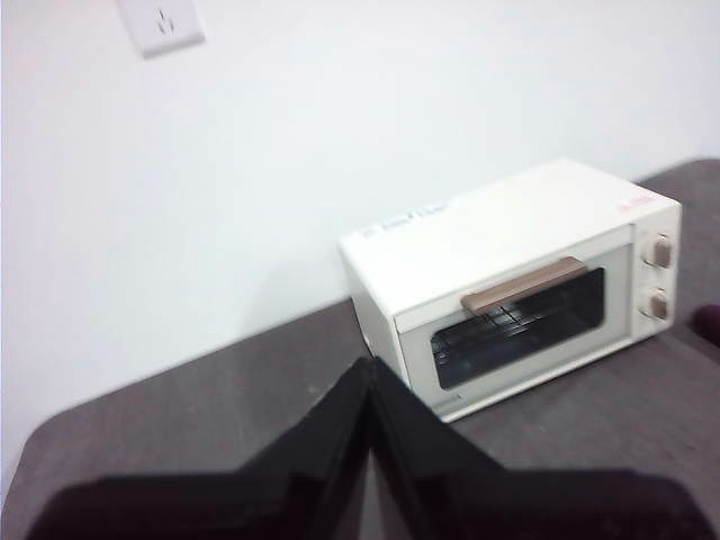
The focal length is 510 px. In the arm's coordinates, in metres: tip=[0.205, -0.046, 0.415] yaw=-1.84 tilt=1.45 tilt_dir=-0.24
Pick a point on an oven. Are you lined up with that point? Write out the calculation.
Oven: pixel (518, 287)
Where the gripper would land, going straight down: below the picture
Error right in the picture ≈ 0.110 m
Error up in the picture ≈ 0.358 m
Picture right, in the arm's axes = (cos(yaw), sin(yaw)) = (cos(-1.84), sin(-1.84)) = (-0.266, -0.964)
Picture up, in the arm's axes = (-sin(yaw), cos(yaw)) = (0.964, -0.266)
Move = error right × picture right + error up × picture up = 0.110 × (-0.266, -0.964) + 0.358 × (0.964, -0.266) = (0.316, -0.201) m
New position = tip + move = (0.205, -0.046) + (0.316, -0.201) = (0.521, -0.247) m
Length of the move = √(0.316² + (-0.201)²) = 0.375 m
Lined up (within 0.02 m)? 0.375 ≥ 0.02, so no
